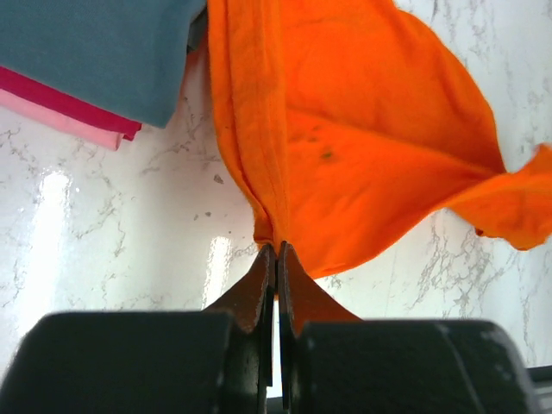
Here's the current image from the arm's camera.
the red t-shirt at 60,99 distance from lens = 7.2 inches
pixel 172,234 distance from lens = 11.8 inches
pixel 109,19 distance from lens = 6.7 inches
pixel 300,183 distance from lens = 13.6 inches
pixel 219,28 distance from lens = 6.9 inches
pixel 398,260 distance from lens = 16.7 inches
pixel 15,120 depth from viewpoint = 9.6 inches
